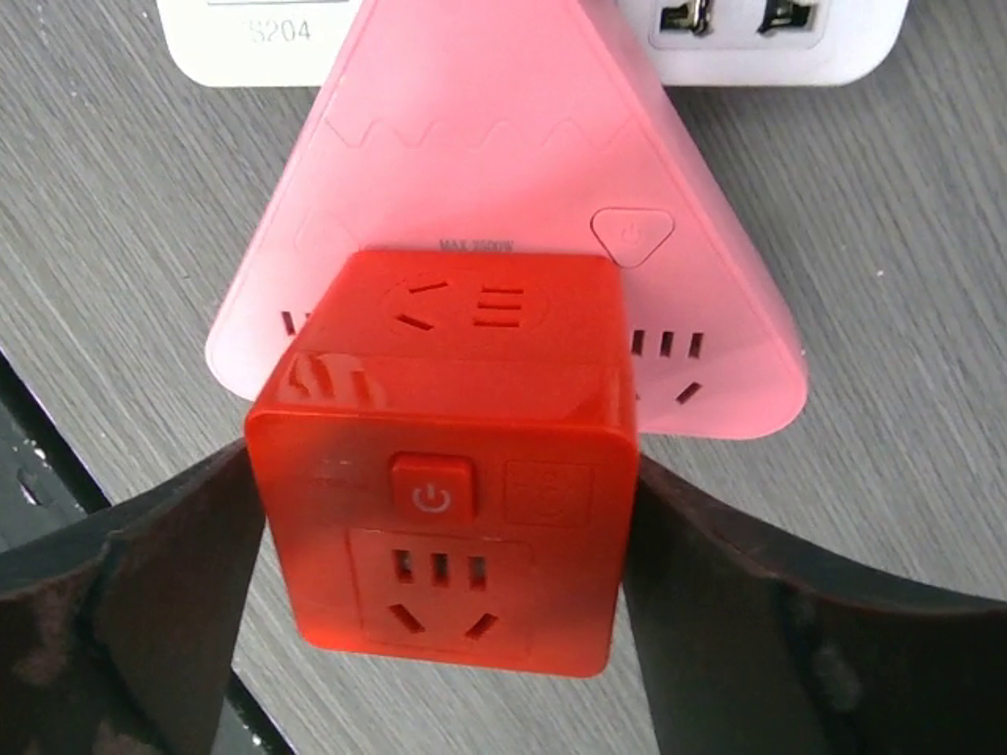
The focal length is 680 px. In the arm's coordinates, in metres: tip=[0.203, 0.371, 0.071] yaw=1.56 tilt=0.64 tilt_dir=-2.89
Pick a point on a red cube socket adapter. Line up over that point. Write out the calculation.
Red cube socket adapter: at (441, 551)
Where the gripper would land: (436, 456)
Offset right in the image ~ 0.008 m
Offset up in the image ~ -0.002 m
Image right, in the arm's axes = (cos(yaw), sin(yaw)) = (cos(1.56), sin(1.56)) = (0.011, 1.000)
Image up, in the arm's axes = (-sin(yaw), cos(yaw)) = (-1.000, 0.011)
Move = offset right * image right + offset up * image up = 0.008 * (0.011, 1.000) + (-0.002) * (-1.000, 0.011) = (0.002, 0.008) m
Target = tip + move = (0.203, 0.371) + (0.002, 0.008) = (0.205, 0.379) m
Length of the move = sqrt(0.002**2 + 0.008**2) = 0.008 m
Already lined up (within 0.02 m)? 0.008 < 0.02, so yes
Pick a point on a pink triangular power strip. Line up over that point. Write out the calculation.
Pink triangular power strip: at (504, 142)
Where the gripper would land: (436, 456)
Offset right in the image ~ 0.012 m
Offset up in the image ~ 0.066 m
Image right, in the arm's axes = (cos(yaw), sin(yaw)) = (cos(1.56), sin(1.56)) = (0.011, 1.000)
Image up, in the arm's axes = (-sin(yaw), cos(yaw)) = (-1.000, 0.011)
Move = offset right * image right + offset up * image up = 0.012 * (0.011, 1.000) + 0.066 * (-1.000, 0.011) = (-0.066, 0.013) m
Target = tip + move = (0.203, 0.371) + (-0.066, 0.013) = (0.137, 0.384) m
Length of the move = sqrt((-0.066)**2 + 0.013**2) = 0.067 m
Already lined up (within 0.02 m)? 0.067 >= 0.02, so no
